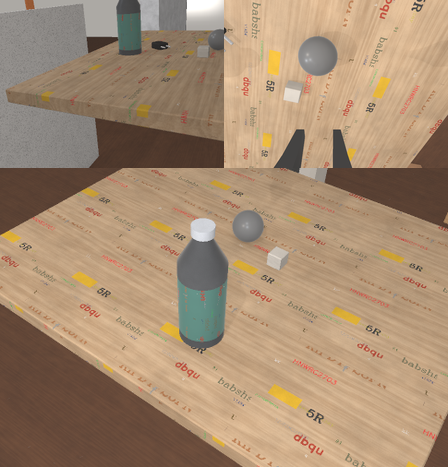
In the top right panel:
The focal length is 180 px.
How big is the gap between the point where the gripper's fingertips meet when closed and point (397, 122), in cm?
26.5

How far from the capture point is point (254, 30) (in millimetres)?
262

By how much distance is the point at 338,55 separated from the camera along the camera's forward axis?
0.282m

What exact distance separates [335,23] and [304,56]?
0.072m

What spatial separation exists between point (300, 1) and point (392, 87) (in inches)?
8.13

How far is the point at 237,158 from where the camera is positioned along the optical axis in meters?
0.415

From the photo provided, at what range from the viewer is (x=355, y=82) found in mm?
308

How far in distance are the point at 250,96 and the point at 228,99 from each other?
44 mm

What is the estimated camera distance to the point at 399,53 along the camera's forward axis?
0.918 ft

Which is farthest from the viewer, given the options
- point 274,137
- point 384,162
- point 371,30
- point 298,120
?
point 384,162

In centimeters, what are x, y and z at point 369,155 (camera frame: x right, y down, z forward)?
(7.7, 16.6, 40.9)

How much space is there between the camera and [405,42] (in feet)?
0.891

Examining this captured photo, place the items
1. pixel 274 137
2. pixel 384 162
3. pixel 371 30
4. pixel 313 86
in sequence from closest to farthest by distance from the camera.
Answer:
pixel 371 30
pixel 313 86
pixel 274 137
pixel 384 162

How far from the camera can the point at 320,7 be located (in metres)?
0.245

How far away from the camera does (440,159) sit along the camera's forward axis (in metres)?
1.631

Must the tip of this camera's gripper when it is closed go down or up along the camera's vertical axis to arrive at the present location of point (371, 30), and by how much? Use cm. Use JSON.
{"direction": "up", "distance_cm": 11.7}

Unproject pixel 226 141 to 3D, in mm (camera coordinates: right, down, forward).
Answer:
(-240, 126, 384)

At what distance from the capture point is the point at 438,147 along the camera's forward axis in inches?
60.99

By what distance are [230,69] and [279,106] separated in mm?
105

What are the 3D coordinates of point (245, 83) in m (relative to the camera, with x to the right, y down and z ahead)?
(-0.160, -0.002, 0.309)

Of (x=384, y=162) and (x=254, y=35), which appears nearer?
(x=254, y=35)

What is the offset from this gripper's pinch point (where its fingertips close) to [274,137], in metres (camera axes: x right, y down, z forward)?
(-0.119, 0.079, 0.245)

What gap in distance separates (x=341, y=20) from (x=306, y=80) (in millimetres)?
116

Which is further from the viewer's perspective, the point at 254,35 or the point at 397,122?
the point at 397,122

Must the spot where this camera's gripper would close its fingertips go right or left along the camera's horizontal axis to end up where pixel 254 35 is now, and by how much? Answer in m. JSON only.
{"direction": "left", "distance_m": 0.110}

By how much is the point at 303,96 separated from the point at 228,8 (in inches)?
6.93
